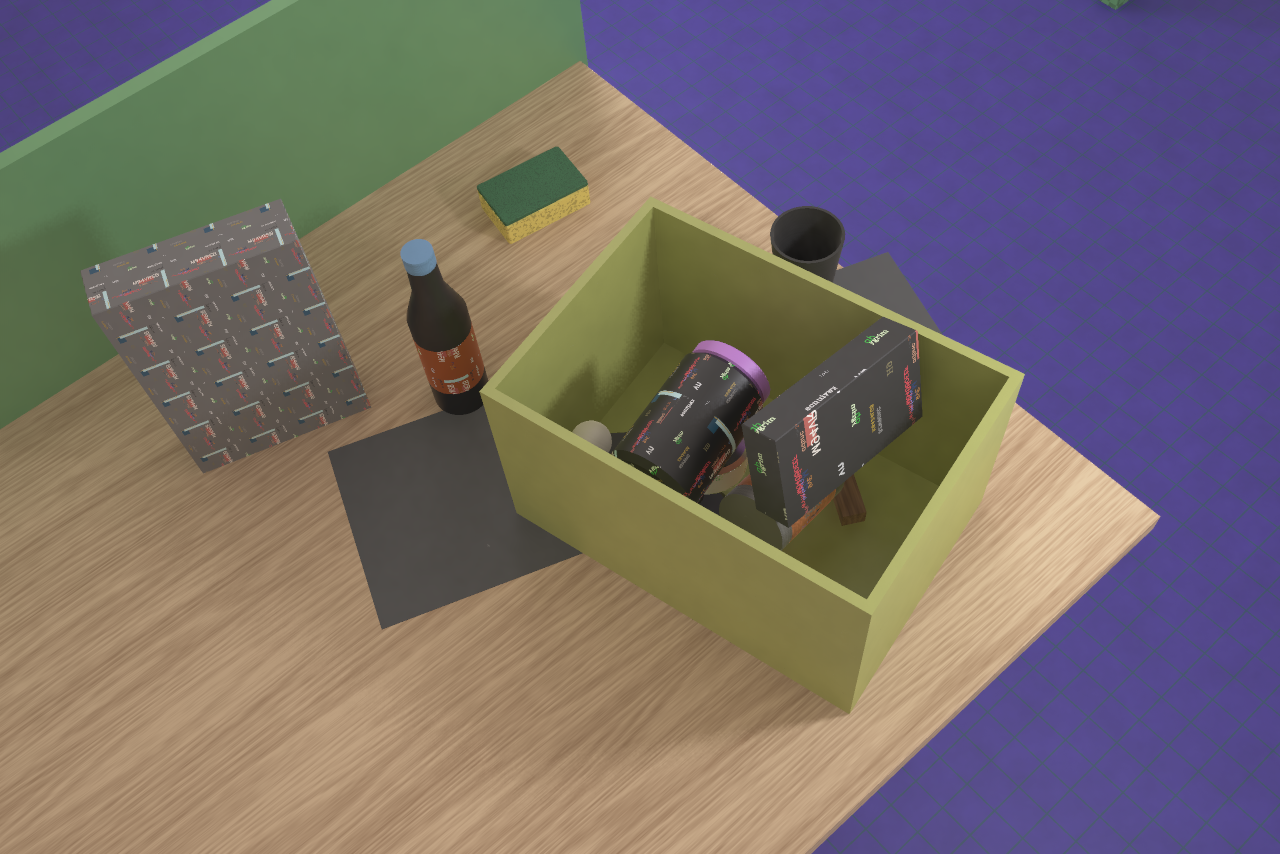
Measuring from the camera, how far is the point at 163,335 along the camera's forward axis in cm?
115.1

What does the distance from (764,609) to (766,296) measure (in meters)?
0.298

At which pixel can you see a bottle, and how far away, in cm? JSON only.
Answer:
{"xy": [442, 333], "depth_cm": 122.8}

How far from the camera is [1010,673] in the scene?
179.9 cm

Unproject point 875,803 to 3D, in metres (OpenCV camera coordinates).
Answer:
(0.316, 0.506, 1.715)

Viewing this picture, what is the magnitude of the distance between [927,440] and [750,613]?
255 mm

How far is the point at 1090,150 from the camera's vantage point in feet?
7.573

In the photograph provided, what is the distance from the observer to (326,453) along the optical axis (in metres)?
1.332

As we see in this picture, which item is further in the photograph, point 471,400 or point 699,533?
point 471,400

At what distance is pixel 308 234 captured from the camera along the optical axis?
1495 millimetres

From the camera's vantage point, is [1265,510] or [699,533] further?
[1265,510]

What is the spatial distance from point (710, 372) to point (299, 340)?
16.07 inches

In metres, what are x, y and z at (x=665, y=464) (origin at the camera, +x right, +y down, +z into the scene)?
(0.022, 0.032, 1.077)

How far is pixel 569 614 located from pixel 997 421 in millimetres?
437

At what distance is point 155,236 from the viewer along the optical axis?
4.425 feet

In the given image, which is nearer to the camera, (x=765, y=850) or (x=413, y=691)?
(x=765, y=850)

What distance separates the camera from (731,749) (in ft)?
3.736

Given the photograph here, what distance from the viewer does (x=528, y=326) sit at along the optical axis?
140.3 cm

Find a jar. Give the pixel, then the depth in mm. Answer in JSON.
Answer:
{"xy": [696, 419], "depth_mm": 1095}
